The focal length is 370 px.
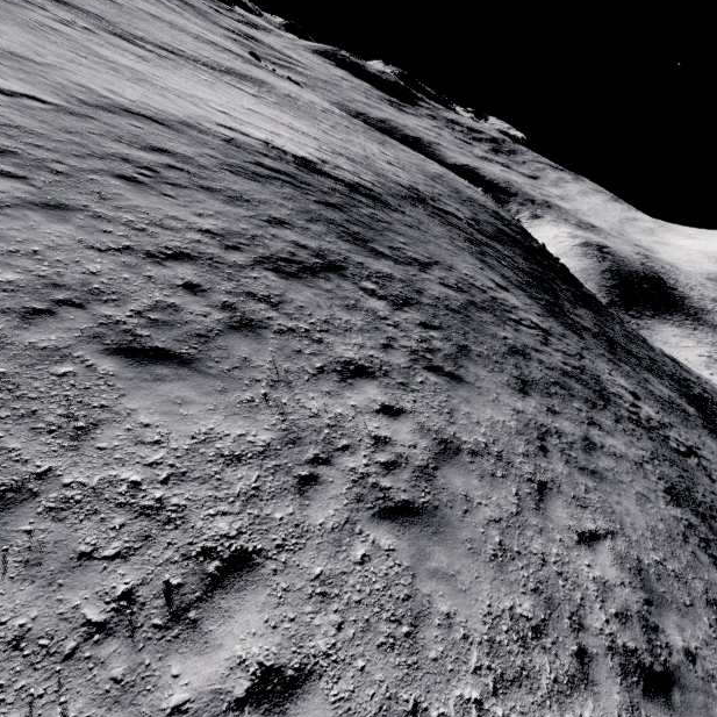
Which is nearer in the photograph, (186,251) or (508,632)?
(508,632)

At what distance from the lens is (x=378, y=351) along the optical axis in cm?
789

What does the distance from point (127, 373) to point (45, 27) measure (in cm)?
2101

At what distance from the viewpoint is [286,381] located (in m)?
6.01

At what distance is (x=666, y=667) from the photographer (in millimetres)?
5208

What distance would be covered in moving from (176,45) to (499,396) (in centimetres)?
3502

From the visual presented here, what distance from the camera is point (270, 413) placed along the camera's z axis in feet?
17.6

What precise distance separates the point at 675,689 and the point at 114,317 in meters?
9.34

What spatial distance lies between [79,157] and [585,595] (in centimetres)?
1298

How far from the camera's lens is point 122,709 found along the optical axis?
269cm

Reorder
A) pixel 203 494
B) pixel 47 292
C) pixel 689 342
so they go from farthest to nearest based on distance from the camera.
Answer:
pixel 689 342, pixel 47 292, pixel 203 494

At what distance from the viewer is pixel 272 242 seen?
947 centimetres

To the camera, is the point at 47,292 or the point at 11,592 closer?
the point at 11,592

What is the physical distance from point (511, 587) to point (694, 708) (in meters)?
2.91

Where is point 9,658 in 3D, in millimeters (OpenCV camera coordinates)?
(-2445, 2105, 2652)

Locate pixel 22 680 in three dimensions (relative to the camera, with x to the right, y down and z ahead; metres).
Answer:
(-2.31, 2.22, 2.60)

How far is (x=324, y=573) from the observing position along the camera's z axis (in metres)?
3.99

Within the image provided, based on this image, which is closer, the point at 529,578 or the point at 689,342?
the point at 529,578

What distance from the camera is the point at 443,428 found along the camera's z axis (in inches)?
272

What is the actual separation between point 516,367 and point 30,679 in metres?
11.2

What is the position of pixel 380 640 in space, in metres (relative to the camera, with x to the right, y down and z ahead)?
(0.22, 2.82, 3.72)

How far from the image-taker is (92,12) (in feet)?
77.2

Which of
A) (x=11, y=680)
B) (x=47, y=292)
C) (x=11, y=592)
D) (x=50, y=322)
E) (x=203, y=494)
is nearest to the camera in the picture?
(x=11, y=680)
